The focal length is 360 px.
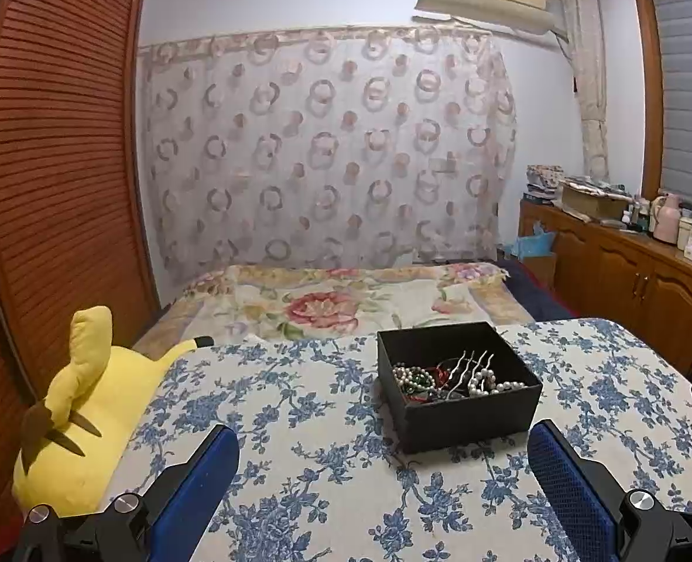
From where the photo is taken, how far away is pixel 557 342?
438 mm

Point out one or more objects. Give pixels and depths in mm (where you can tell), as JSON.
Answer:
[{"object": "yellow plush toy", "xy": [92, 413], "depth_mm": 463}, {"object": "wavy-pronged silver hair comb", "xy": [467, 363]}, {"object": "floral quilt", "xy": [326, 301], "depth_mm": 1295}]

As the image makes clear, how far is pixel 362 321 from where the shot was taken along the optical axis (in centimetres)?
113.8

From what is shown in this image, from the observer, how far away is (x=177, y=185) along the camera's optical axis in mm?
2029

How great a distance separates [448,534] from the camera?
0.202m

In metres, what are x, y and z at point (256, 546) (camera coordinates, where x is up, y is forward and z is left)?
(-0.186, 0.201, 0.071)

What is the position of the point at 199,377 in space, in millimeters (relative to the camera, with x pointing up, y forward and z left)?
(-114, 410, 184)

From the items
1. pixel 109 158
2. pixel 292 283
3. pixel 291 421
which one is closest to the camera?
pixel 291 421

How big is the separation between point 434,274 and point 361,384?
117.5cm

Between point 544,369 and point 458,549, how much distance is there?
0.883ft

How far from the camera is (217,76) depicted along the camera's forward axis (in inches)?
72.09

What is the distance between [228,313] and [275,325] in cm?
18.2

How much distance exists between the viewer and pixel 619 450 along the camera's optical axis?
0.791 feet

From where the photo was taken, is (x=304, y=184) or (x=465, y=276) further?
(x=304, y=184)

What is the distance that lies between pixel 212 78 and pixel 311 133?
73.5 centimetres

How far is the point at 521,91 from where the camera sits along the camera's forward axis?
195.4cm

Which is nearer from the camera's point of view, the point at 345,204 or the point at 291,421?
the point at 291,421

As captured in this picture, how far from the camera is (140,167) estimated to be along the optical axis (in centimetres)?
193.5
